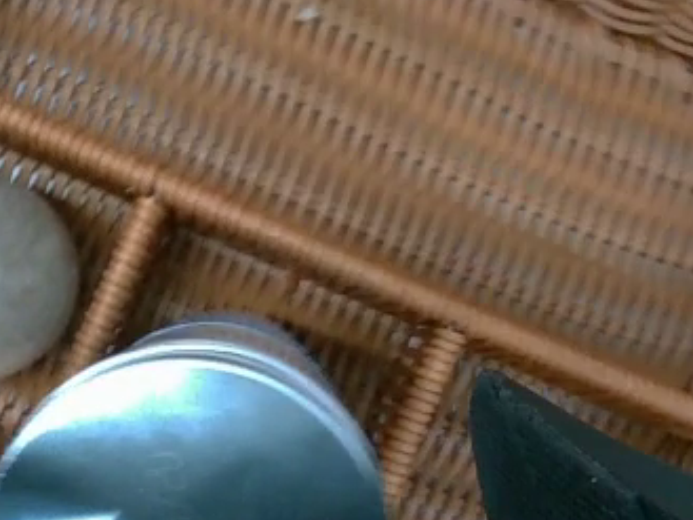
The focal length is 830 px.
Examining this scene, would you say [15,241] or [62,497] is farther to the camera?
[15,241]

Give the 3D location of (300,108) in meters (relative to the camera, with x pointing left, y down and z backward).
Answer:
(0.015, -0.048, -0.263)

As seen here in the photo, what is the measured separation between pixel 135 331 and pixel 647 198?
0.166m

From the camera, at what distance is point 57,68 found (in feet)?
0.827

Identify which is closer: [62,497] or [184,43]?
[62,497]

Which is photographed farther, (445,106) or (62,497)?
(445,106)

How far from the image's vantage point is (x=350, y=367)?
0.261 metres

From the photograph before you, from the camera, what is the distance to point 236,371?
0.110 m

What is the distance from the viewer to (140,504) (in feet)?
0.351

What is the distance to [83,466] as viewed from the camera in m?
0.107

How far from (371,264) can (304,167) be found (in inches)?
2.49

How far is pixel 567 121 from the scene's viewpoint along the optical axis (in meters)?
0.271

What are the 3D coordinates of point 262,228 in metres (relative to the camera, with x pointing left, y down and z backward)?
(0.021, -0.008, -0.206)

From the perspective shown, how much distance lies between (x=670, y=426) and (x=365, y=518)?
0.467ft

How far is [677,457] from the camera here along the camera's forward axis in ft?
0.840

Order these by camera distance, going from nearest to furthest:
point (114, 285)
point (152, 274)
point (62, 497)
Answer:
1. point (62, 497)
2. point (114, 285)
3. point (152, 274)

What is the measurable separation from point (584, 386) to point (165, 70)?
0.155 m

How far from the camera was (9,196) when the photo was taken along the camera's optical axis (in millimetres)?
216

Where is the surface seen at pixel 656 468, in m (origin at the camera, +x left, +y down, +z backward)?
(-0.037, 0.025, -0.102)

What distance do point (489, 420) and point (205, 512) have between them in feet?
0.171

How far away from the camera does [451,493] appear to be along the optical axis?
0.264 m

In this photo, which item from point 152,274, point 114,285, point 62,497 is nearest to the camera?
point 62,497

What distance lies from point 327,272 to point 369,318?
0.187 feet
